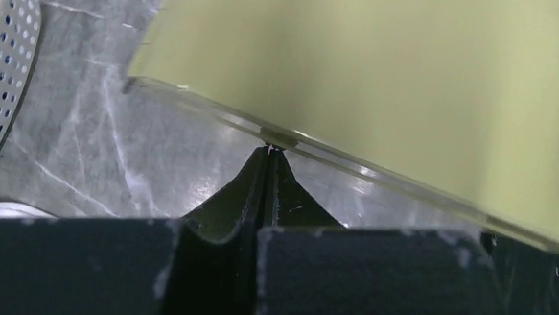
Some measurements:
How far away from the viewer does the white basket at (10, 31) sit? 23.9 centimetres
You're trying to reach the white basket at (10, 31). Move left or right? left
